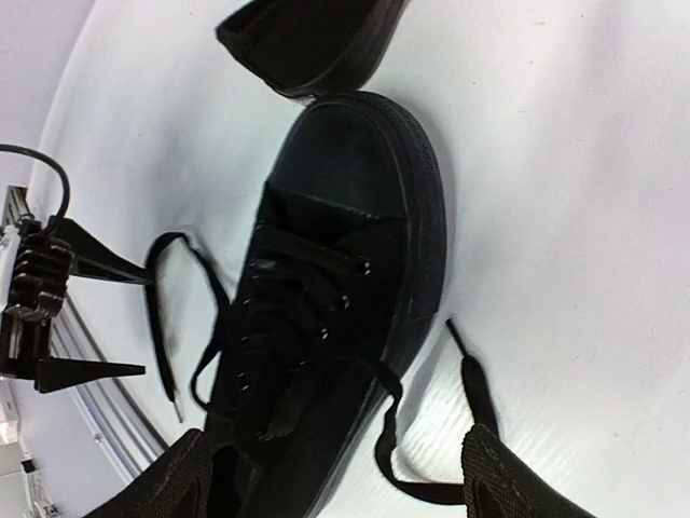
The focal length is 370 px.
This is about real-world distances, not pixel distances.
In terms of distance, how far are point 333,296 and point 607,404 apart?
5.17 inches

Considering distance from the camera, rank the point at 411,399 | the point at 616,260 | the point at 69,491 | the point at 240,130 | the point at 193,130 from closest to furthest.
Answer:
1. the point at 616,260
2. the point at 411,399
3. the point at 240,130
4. the point at 193,130
5. the point at 69,491

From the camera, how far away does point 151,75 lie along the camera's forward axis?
28.3cm

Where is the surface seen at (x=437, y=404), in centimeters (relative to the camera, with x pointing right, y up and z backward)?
(4.8, -6.9, -16.4)

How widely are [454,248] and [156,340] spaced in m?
0.23

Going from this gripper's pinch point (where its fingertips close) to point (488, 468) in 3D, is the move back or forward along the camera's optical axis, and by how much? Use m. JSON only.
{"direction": "back", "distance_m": 0.020}

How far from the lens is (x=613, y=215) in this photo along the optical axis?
12.7 cm

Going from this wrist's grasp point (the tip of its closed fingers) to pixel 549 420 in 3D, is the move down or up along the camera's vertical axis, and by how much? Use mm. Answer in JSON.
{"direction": "down", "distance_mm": 21}

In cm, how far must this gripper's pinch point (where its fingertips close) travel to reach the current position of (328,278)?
6.5

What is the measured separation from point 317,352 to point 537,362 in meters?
0.10

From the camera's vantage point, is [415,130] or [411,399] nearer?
[415,130]

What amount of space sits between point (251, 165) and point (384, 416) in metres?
0.16

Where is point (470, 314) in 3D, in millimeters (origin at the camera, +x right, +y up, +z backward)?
(60, -24, -158)

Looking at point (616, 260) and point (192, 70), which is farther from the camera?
point (192, 70)

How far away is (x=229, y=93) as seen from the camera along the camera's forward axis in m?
0.23

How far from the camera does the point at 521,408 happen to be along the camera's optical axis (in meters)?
0.14

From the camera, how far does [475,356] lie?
156mm

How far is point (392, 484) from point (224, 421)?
0.305 feet

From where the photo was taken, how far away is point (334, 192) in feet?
0.46

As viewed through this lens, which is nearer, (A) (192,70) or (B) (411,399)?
(B) (411,399)

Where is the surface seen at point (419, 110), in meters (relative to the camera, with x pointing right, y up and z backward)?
(0.040, 0.073, -0.169)

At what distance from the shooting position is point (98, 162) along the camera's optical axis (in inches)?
12.84

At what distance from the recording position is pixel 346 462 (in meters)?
0.18

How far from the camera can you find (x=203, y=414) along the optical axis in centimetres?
24.1

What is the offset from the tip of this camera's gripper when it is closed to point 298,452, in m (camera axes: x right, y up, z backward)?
(-0.020, -0.037, -0.061)

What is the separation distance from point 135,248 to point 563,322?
0.30m

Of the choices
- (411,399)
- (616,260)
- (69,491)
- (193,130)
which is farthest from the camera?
(69,491)
